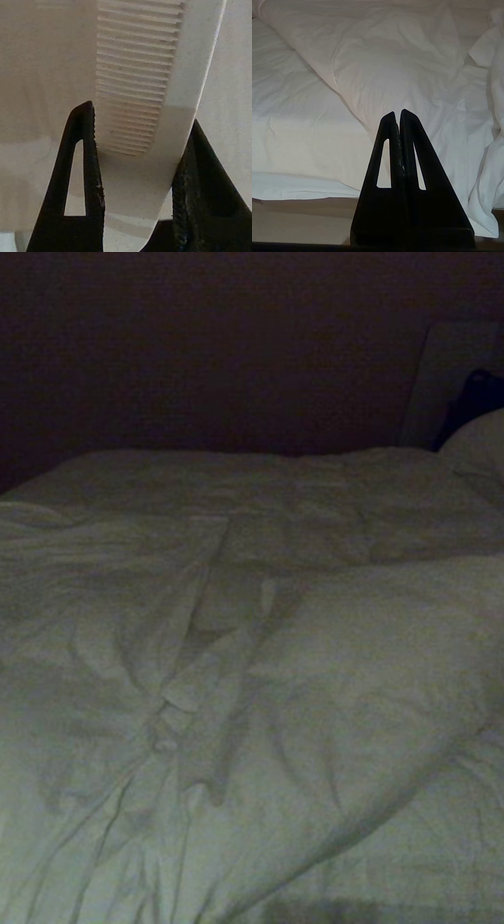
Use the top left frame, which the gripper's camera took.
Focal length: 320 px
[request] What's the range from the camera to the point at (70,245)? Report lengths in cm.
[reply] 7.1 centimeters or so.
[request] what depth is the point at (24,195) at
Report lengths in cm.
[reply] Close to 16.6 centimeters.
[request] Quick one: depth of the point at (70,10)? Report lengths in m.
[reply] I'd say 0.134 meters.
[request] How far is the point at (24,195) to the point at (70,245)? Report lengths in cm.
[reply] Roughly 10.4 centimeters.
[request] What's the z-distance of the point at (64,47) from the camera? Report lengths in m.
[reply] Somewhere near 0.139 meters.
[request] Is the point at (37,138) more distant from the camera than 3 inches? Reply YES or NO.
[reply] YES
